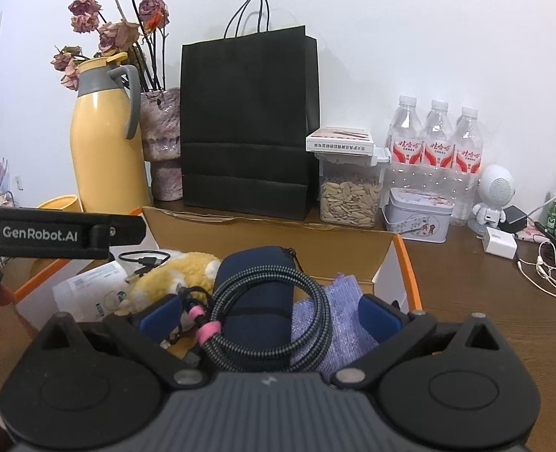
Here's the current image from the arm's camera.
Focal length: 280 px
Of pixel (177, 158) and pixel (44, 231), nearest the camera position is pixel (44, 231).
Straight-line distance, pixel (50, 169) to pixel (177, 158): 33 inches.
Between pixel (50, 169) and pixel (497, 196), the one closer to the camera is pixel (497, 196).
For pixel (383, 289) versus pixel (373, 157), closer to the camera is pixel (383, 289).
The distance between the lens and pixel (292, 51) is 15 inches.
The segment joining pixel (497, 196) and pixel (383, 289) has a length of 14 inches.
